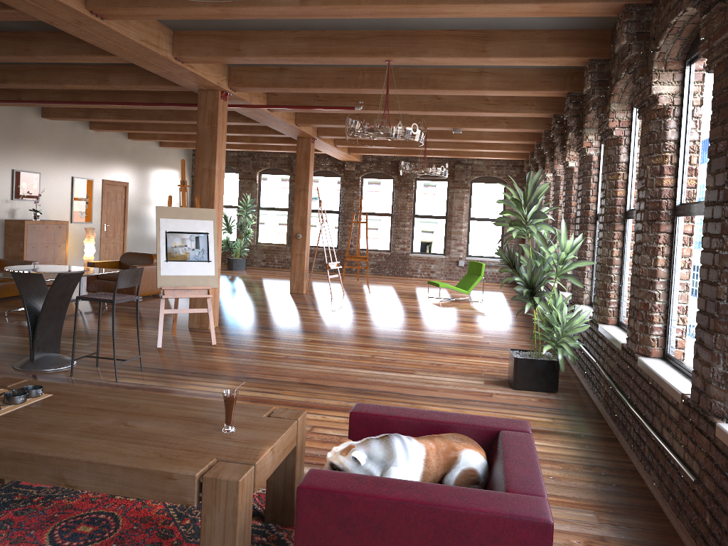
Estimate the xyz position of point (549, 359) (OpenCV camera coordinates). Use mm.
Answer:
(1759, 1097, 5983)

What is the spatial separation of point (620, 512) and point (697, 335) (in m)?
1.08

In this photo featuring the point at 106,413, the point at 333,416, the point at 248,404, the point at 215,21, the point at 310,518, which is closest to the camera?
the point at 310,518

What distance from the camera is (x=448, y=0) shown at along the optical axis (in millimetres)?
4591

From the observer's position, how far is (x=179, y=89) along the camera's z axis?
8319mm

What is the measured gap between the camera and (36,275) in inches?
239

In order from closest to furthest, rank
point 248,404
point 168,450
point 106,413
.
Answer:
point 168,450 → point 106,413 → point 248,404

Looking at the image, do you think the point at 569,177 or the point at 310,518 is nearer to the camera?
the point at 310,518

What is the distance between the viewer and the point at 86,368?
5.91m

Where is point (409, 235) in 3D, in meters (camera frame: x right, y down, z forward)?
(1.24, -0.22, 16.97)

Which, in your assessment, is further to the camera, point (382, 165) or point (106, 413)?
point (382, 165)

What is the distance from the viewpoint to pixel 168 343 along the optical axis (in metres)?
7.23

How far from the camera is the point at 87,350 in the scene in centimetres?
663

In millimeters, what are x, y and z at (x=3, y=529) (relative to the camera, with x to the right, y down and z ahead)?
(-1659, 1315, 2902)

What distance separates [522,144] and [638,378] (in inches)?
368

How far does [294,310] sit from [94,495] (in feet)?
22.9

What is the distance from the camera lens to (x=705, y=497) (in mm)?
2960

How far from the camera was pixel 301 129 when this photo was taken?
11259mm

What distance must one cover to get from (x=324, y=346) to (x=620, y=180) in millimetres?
3769

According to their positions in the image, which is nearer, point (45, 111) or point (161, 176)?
point (45, 111)

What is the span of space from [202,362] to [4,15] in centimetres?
362

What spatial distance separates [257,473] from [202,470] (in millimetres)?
219

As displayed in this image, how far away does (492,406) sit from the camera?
5363mm
